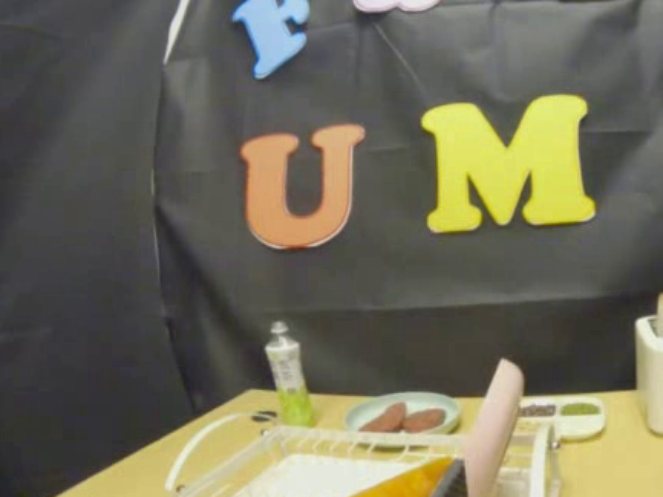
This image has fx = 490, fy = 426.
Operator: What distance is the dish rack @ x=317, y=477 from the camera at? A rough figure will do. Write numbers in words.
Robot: Sixty-three centimetres.
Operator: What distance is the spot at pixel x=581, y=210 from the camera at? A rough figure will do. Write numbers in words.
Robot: Ninety-one centimetres.
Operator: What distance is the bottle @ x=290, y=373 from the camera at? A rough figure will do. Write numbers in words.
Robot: Eighty-nine centimetres.
